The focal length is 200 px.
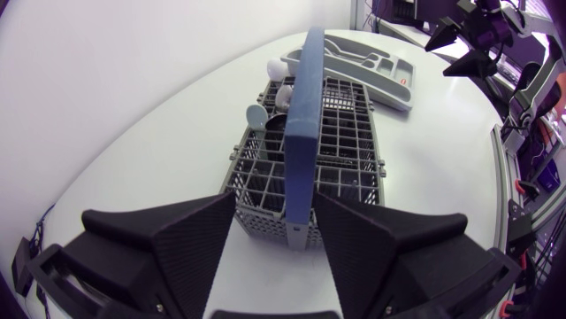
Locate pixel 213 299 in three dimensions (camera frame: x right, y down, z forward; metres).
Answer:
(-0.080, 0.202, 0.196)

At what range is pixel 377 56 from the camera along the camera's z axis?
1.693ft

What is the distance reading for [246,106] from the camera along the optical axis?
1.509 feet

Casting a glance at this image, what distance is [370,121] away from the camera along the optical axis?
0.714ft

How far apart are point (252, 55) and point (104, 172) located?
1.995 ft

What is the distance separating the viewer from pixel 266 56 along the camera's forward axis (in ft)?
2.152

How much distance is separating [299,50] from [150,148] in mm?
475

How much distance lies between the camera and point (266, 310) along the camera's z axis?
18.5 centimetres

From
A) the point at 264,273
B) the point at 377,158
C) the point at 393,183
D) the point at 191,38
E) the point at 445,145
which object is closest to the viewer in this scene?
the point at 377,158

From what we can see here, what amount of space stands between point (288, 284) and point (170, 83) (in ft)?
1.938

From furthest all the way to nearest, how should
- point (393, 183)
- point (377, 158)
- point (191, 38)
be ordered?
point (191, 38), point (393, 183), point (377, 158)

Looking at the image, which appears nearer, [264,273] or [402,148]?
[264,273]

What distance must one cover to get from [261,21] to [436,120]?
0.688 meters

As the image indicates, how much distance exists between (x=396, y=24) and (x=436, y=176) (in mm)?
1307

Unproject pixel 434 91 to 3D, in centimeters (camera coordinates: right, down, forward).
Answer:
(49.2, -16.2, 45.6)

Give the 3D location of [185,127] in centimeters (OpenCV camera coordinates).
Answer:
(-20.8, -4.0, 43.3)

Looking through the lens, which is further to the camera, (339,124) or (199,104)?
(199,104)

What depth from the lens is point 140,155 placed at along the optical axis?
1.268 feet

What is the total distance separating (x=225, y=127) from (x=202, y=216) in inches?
14.39

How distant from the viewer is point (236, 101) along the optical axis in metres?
0.478

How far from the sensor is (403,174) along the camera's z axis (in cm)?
29.5

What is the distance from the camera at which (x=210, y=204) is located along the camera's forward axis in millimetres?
73
